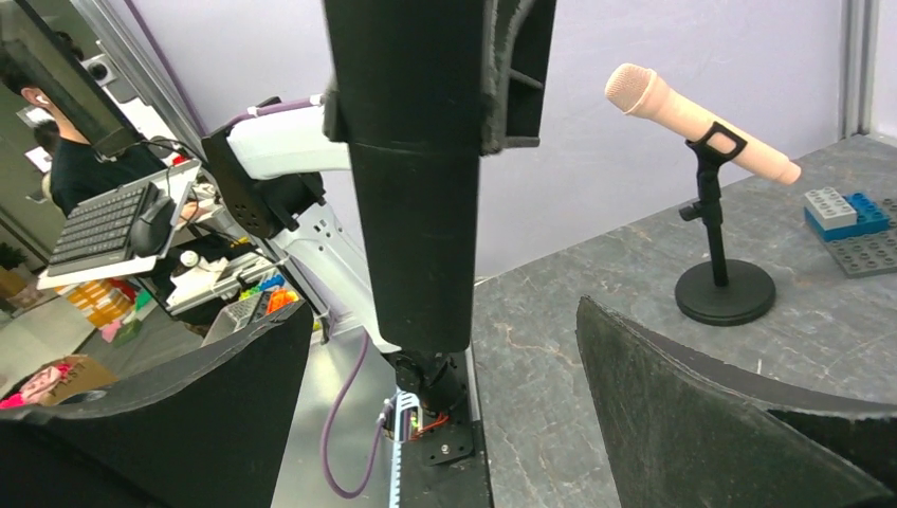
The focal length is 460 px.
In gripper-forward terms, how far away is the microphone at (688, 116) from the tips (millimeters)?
around 329 millimeters

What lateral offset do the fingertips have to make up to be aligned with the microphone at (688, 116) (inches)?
right by 10.0 inches

